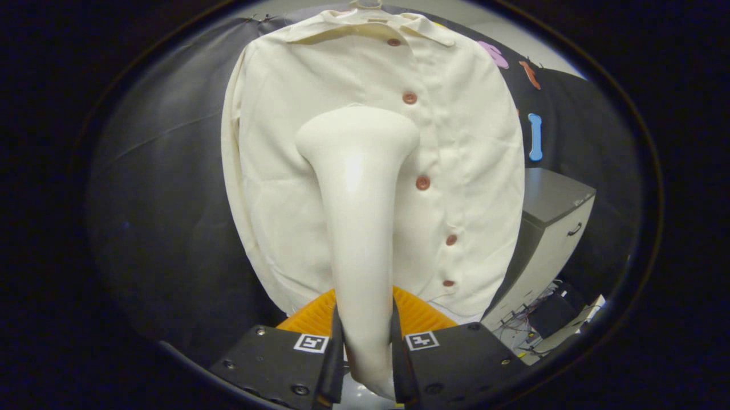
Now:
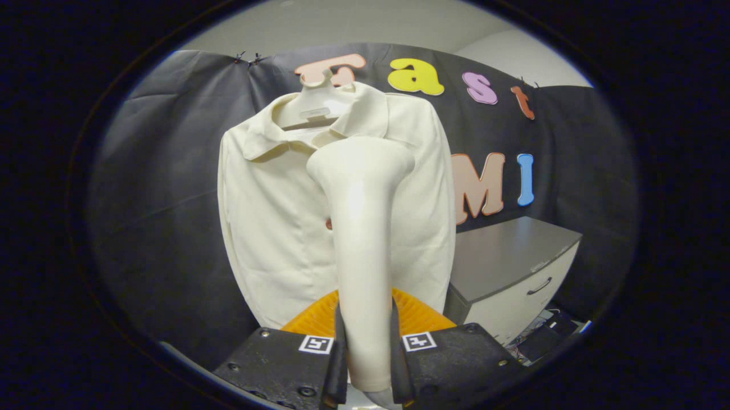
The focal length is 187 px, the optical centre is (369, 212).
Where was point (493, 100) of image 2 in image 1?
[505, 65]
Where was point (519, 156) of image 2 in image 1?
[529, 115]
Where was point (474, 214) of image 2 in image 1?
hidden
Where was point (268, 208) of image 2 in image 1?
[317, 82]
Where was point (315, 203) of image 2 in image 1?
[390, 78]
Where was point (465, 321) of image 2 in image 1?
[534, 251]
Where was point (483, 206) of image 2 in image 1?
hidden
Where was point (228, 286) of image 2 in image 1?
[222, 238]
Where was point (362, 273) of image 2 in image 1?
moved
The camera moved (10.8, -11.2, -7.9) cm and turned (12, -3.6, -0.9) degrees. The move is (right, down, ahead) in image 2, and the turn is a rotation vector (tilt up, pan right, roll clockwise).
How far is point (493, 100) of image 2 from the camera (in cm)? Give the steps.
In image 1: (505, 65)
Lens distortion: too large to triangulate
Depth ≈ 57.8 cm
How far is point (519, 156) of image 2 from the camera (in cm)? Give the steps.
In image 1: (529, 115)
Lens distortion: too large to triangulate
Depth ≈ 65.6 cm
